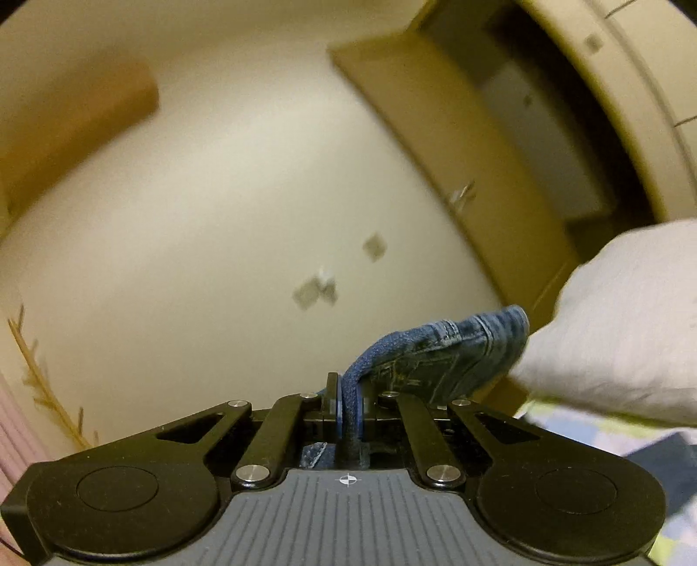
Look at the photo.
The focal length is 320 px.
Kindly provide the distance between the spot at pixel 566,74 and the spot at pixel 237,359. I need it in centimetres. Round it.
My estimate is 375 centimetres.
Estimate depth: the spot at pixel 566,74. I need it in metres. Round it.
Close to 2.01 metres.
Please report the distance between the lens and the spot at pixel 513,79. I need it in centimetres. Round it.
Looks like 216 centimetres.
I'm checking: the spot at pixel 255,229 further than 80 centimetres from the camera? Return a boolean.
True
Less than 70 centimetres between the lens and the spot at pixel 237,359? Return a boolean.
False
